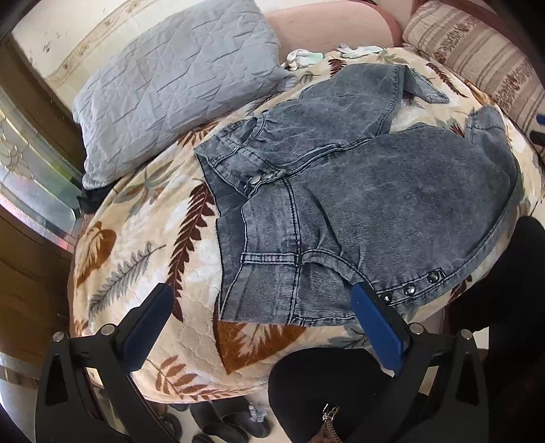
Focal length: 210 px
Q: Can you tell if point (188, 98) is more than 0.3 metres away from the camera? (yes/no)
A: Yes.
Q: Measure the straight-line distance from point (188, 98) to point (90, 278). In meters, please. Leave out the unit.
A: 0.432
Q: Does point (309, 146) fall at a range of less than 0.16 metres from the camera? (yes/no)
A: No.
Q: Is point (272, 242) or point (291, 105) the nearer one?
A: point (272, 242)
